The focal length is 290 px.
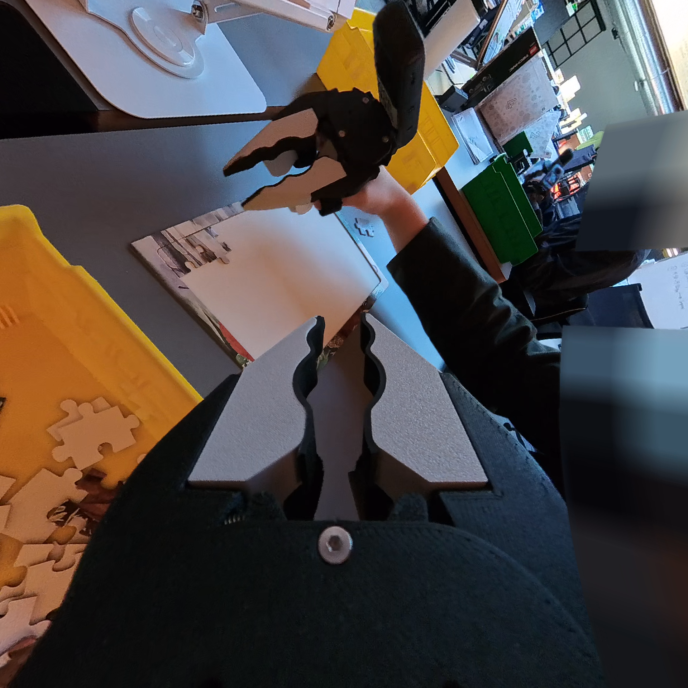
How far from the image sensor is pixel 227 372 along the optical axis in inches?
11.14

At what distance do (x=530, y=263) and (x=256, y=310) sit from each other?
113.9 centimetres

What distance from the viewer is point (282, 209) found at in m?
0.389

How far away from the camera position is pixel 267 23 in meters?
0.479

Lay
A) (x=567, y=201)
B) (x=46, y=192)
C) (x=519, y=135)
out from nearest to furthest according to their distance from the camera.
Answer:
(x=46, y=192) → (x=519, y=135) → (x=567, y=201)

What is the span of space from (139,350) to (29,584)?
15.2 cm

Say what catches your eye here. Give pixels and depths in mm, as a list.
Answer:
- yellow tray (74, 316): 176 mm
- puzzle board (283, 268): 363 mm

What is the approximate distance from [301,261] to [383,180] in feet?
0.460

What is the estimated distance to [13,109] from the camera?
228 millimetres

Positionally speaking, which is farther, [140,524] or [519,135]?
[519,135]

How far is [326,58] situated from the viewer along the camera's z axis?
1.685ft

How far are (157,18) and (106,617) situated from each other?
0.529 m

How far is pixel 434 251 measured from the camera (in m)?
0.391

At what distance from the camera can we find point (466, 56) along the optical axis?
1.138 metres

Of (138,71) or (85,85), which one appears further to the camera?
(138,71)

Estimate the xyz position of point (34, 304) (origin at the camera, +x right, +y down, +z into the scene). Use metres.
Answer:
(-0.207, -0.027, 0.193)

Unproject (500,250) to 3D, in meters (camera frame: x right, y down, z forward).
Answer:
(0.478, -0.287, 0.885)

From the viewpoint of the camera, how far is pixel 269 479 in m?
0.066
